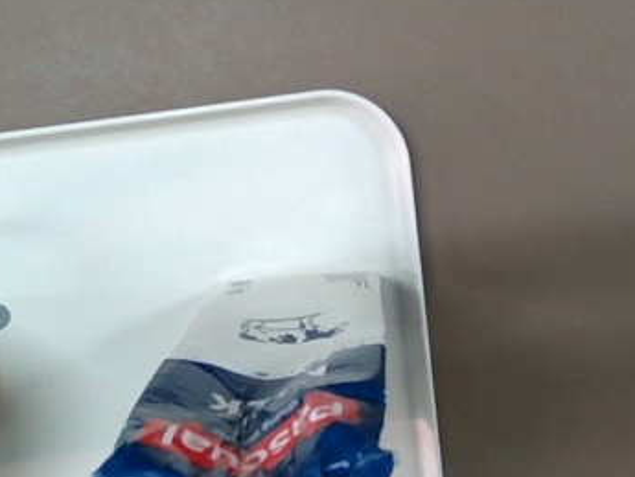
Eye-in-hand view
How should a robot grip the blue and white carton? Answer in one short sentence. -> Grip it gently across its sides, without squeezing hard, in case there is liquid left inside.
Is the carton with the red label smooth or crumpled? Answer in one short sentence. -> The carton is crumpled.
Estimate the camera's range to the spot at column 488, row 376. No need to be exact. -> 0.32 metres
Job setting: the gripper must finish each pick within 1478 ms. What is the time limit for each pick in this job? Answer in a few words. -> 1478 ms
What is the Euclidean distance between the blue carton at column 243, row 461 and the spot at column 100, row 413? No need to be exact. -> 0.20 metres
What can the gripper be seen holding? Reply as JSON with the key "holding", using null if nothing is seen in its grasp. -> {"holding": null}
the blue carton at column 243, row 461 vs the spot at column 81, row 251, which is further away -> the spot at column 81, row 251
